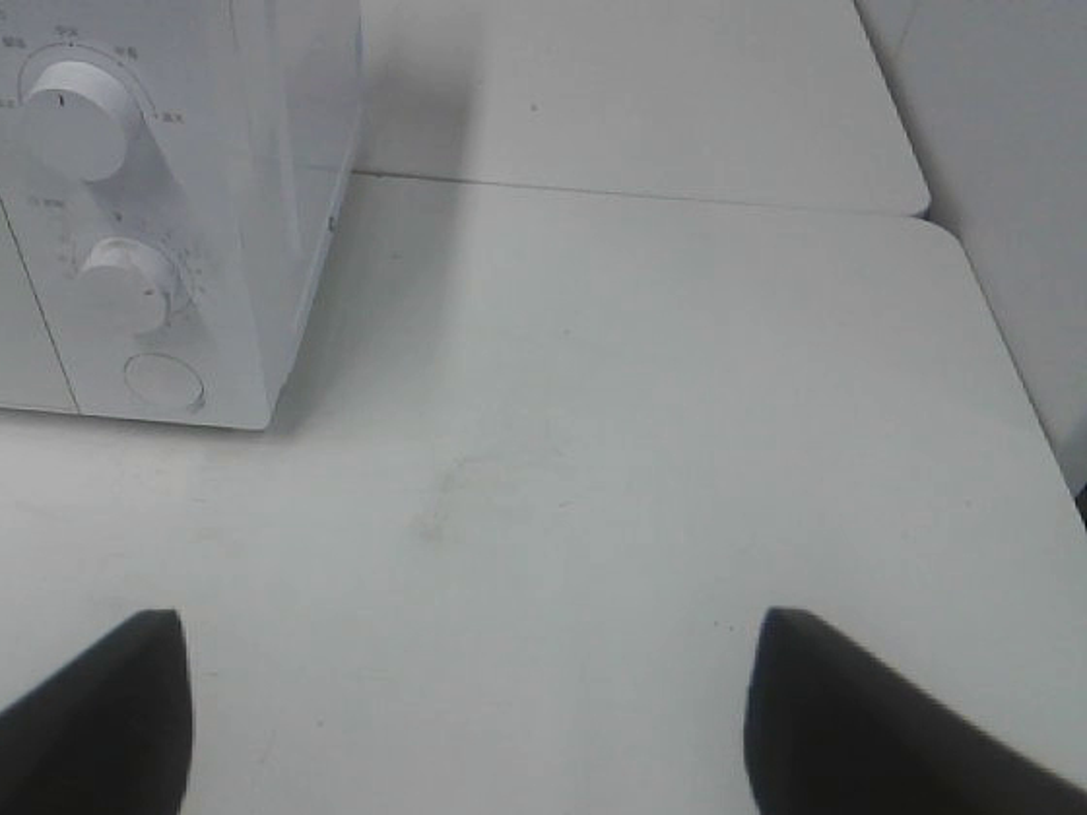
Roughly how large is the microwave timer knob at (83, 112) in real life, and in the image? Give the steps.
Real size ≈ 3.9 cm
Endpoints: (54, 170), (105, 69)
Apparent size = sqrt((105 - 54)^2 + (170 - 69)^2) = 113 px
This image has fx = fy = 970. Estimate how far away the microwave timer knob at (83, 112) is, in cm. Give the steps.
Distance from the camera = focal length * real size / apparent size = 970 * 3.9 / 113 = 33.5 cm
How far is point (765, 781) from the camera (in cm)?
11.5
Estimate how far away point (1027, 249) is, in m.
0.550
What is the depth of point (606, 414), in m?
0.503
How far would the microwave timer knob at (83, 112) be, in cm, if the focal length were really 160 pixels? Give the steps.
Distance from the camera = focal length * real size / apparent size = 160 * 3.9 / 113 = 5.5 cm
